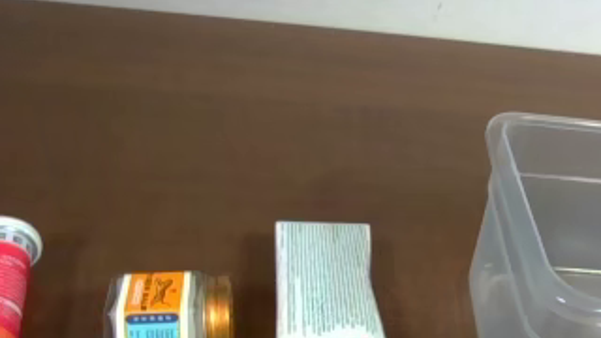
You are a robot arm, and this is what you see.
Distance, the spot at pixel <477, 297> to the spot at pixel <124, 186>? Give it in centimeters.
22cm
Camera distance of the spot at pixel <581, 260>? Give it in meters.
0.34m
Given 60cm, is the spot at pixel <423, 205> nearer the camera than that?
yes
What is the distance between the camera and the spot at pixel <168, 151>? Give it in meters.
0.42m
